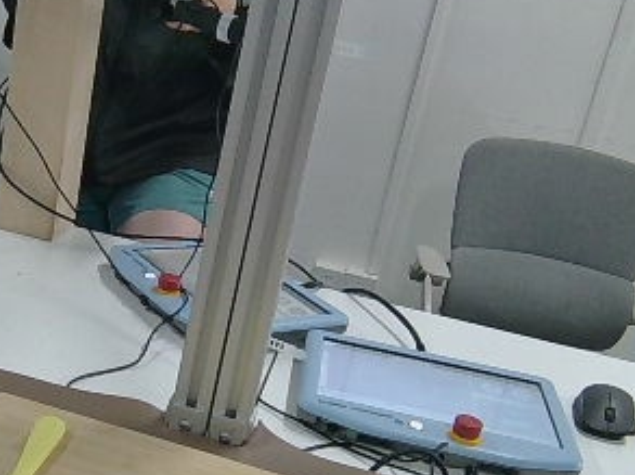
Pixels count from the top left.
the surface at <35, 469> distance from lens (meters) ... 0.648
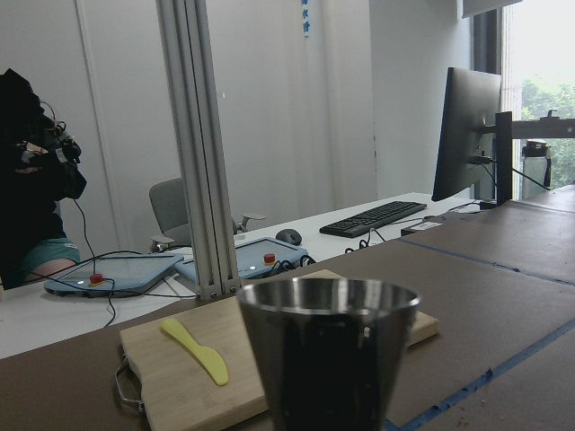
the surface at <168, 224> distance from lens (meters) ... 2.188
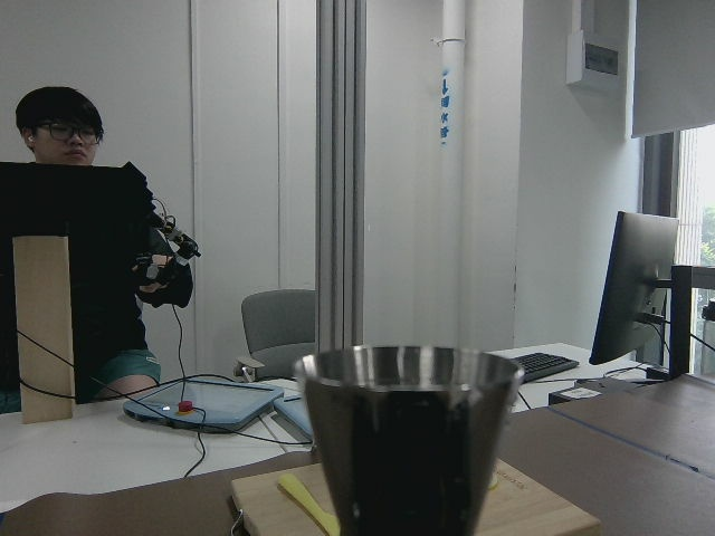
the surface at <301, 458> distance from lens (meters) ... 0.689
